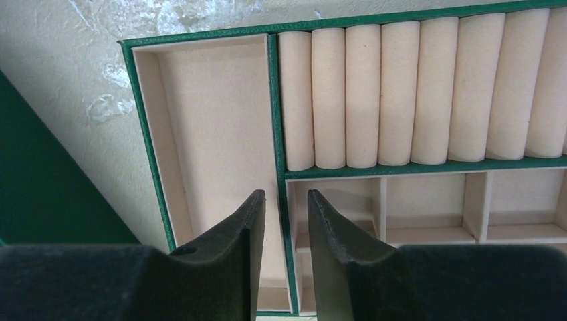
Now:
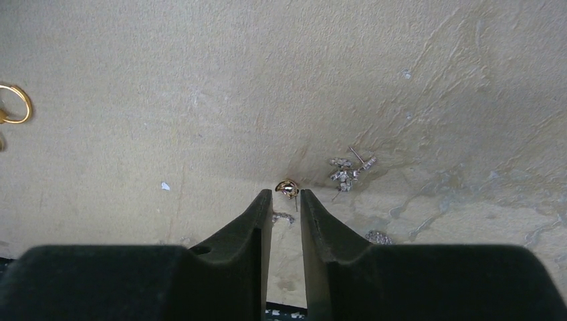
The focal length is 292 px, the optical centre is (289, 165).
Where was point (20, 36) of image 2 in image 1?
out of view
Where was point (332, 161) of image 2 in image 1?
out of view
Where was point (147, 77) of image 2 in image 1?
out of view
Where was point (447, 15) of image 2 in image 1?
out of view
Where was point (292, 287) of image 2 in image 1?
out of view
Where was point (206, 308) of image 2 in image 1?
on the gripper
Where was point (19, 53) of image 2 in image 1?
out of view
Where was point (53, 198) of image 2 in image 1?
out of view
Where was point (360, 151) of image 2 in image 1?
out of view
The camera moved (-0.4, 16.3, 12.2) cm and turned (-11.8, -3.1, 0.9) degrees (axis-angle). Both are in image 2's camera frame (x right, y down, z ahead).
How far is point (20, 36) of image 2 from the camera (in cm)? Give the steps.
Match in image 1: out of view, so can't triangulate
Depth by eye ≈ 13.8 cm
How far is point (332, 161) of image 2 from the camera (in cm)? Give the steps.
Match in image 1: out of view, so can't triangulate
Depth by eye ≈ 15.1 cm
